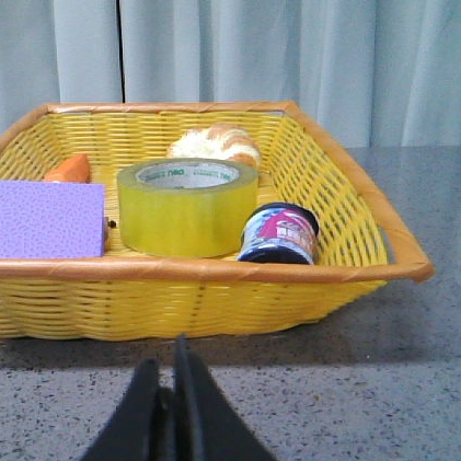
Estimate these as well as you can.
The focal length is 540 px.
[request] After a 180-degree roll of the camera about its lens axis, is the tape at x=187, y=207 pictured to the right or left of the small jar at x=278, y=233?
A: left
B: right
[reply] B
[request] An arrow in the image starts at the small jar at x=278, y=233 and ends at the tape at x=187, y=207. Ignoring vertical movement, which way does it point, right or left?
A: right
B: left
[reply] B
